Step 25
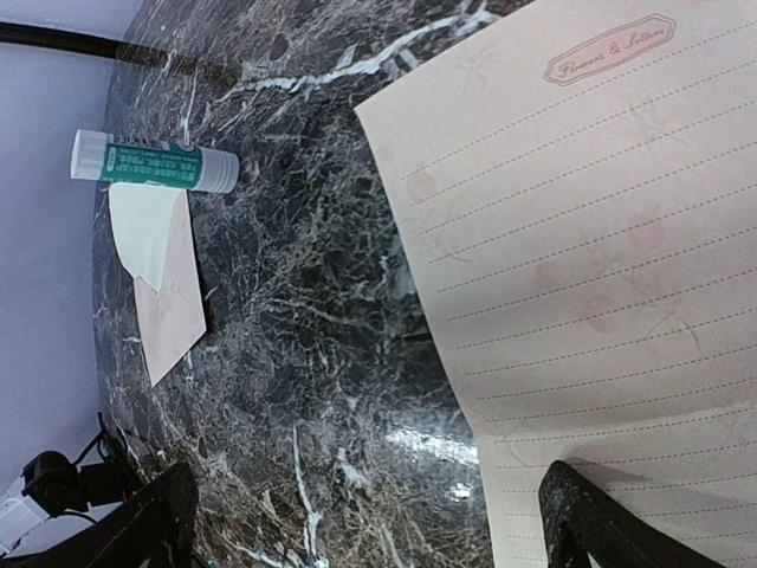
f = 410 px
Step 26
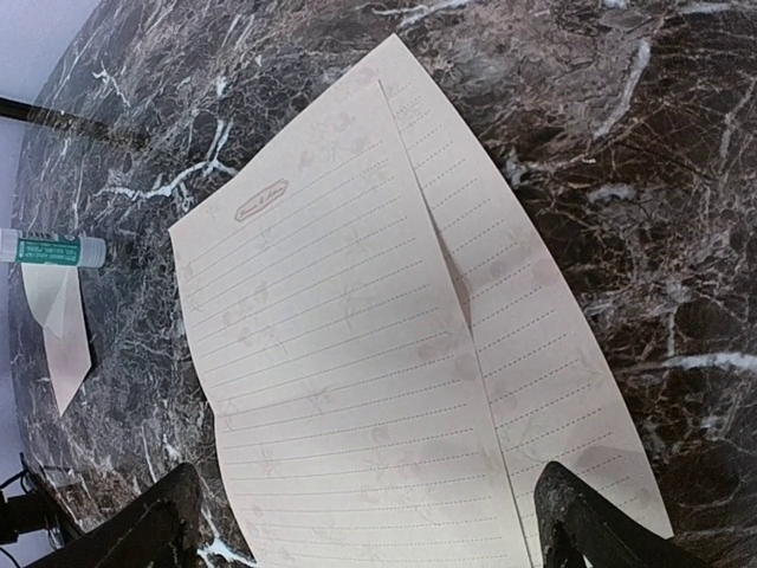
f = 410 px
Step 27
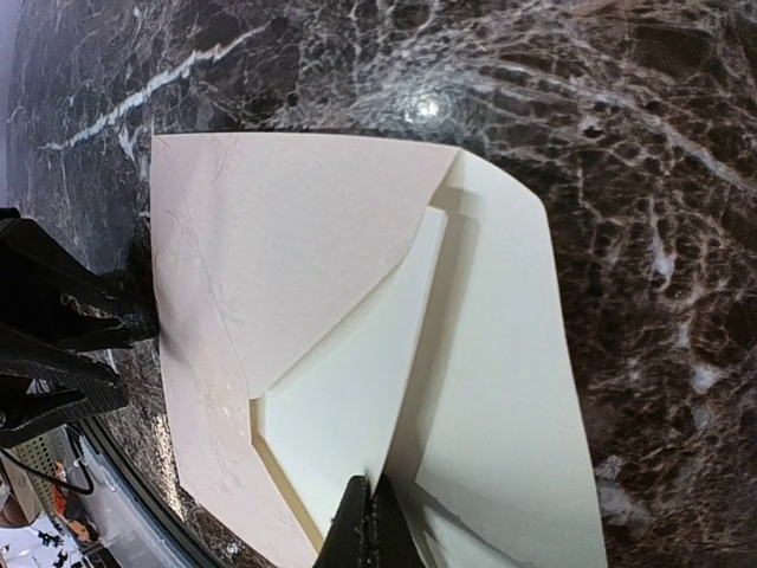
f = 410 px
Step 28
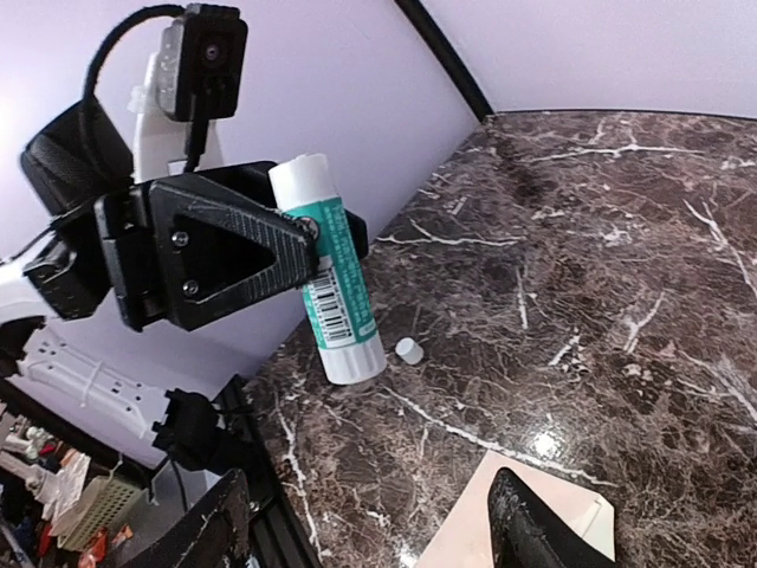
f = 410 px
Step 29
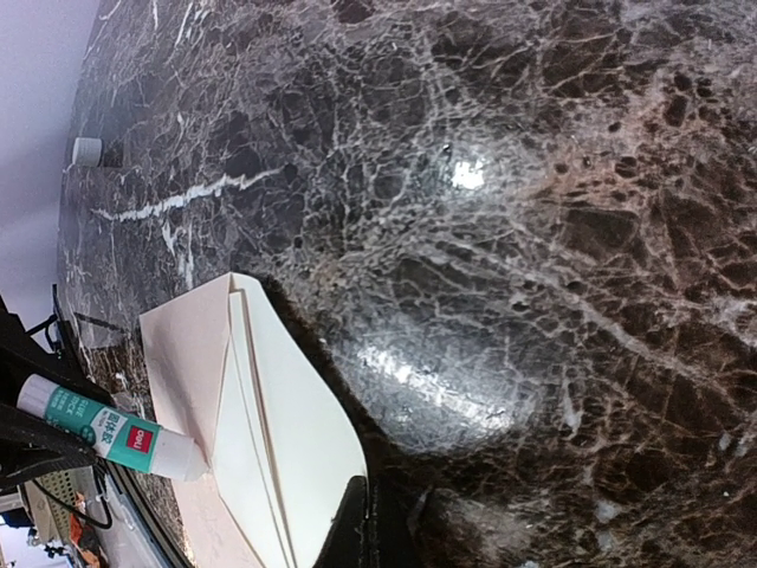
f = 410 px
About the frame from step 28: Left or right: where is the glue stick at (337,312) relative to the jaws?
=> left
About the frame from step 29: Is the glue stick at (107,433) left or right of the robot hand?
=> left
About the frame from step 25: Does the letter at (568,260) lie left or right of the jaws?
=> right
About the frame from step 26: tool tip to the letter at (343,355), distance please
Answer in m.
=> 0.061
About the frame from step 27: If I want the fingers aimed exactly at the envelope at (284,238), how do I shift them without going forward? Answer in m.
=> 0.020 to the left, 0.057 up
